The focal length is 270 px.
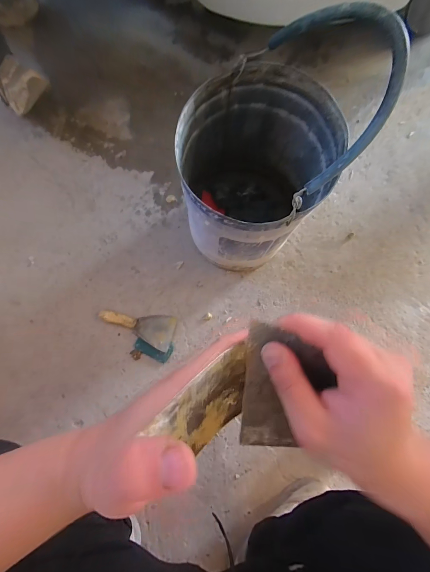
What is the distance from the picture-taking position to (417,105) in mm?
845

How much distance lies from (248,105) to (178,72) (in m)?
0.488

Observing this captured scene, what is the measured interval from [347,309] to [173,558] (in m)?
0.745

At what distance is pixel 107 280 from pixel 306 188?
1.839 feet

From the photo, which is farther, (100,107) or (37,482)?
(100,107)

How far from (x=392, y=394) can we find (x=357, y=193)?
797mm

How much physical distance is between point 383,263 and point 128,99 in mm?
896

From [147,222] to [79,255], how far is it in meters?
0.212

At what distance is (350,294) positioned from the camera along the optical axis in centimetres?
75.0

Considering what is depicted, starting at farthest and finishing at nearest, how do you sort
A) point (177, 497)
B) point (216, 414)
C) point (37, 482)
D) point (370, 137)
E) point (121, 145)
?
point (121, 145) → point (177, 497) → point (370, 137) → point (216, 414) → point (37, 482)

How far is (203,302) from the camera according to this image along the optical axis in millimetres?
740

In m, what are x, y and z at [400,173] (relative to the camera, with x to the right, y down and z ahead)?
(0.539, -0.328, 0.826)

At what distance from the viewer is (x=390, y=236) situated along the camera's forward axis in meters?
0.799

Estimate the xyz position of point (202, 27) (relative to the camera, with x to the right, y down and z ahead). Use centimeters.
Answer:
(-4.5, -85.1, 91.9)

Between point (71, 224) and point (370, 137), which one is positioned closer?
point (370, 137)

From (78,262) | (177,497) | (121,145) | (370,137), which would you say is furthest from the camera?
(121,145)

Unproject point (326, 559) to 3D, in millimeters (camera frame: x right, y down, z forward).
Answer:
(173, 427, 412)

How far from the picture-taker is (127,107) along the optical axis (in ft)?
2.721

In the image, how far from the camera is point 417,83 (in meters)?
0.874

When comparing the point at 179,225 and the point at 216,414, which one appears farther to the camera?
the point at 179,225

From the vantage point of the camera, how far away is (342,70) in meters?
0.918

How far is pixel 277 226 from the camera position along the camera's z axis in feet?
1.431

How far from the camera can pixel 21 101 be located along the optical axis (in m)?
0.687
